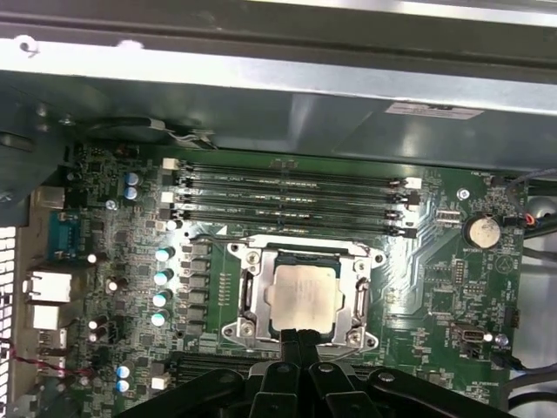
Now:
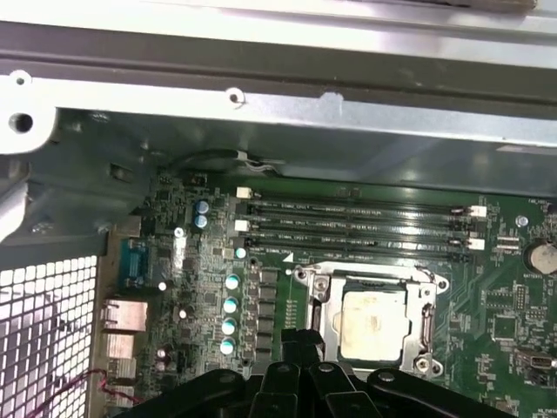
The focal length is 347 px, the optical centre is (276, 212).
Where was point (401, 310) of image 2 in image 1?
[334, 284]
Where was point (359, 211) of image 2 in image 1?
[293, 183]
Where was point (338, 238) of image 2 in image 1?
[272, 210]
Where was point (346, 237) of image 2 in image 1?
[281, 210]
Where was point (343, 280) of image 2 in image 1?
[274, 254]
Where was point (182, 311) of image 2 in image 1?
[112, 283]
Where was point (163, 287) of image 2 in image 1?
[92, 259]
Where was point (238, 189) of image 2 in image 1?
[164, 160]
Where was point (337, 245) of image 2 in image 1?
[271, 218]
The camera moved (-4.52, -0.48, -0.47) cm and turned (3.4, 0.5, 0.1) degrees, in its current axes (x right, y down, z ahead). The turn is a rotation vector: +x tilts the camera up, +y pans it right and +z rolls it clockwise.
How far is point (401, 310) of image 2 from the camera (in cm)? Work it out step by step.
Match in image 1: (334, 284)
Lens distortion: small
Without the rotation = (334, 284) rotated by (-3.4, -0.5, -0.1) degrees = (332, 306)
Shift in x = 332 - 401 = -69 px
Pixels from centre = 332 - 276 = 56 px
Depth = (focal length · move right - pixels from centre · move ahead) / shift = (347 · (-4.52) - 56 · (-0.47)) / (-69) = (-1568.44 - (-26.32)) / (-69) = -1542.12 / (-69) = 22.3 cm
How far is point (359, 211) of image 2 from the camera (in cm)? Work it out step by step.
Match in image 1: (293, 183)
Lens distortion: small
Without the rotation = (293, 183) rotated by (-3.4, -0.5, -0.1) degrees = (290, 204)
Shift in x = 290 - 359 = -69 px
Pixels from centre = 290 - 276 = 14 px
Depth = (focal length · move right - pixels from centre · move ahead) / shift = (347 · (-4.52) - 14 · (-0.47)) / (-69) = (-1568.44 - (-6.58)) / (-69) = -1561.86 / (-69) = 22.6 cm
